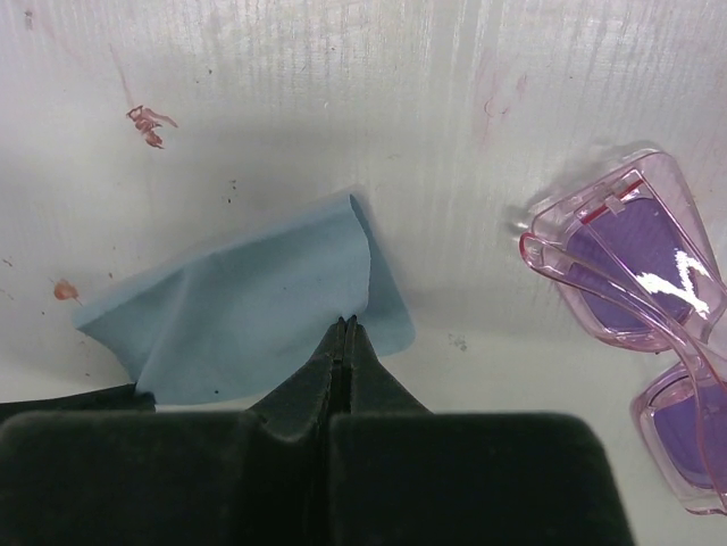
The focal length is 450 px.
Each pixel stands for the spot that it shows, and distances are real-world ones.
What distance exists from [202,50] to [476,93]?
88mm

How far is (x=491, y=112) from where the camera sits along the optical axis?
135 mm

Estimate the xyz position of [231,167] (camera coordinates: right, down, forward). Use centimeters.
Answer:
(-4.8, -3.8, 15.8)

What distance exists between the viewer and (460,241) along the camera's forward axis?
0.154 m

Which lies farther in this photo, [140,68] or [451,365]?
[451,365]

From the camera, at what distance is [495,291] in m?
0.159

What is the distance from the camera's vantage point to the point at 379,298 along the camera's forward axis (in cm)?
16.9

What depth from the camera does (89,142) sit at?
164 mm

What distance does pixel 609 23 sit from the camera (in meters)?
0.120

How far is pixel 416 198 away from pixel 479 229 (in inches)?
0.94

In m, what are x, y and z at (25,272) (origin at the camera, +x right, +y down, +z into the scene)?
(-0.152, -0.001, 0.196)

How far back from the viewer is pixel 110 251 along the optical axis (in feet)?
0.600

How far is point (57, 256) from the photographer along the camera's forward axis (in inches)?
7.45

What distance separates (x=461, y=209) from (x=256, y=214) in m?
0.074

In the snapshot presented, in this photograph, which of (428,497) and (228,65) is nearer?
(428,497)

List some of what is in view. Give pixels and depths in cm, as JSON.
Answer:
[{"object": "blue cloth", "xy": [251, 320], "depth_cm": 18.5}]

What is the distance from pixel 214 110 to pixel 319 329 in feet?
0.292

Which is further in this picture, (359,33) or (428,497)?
(359,33)
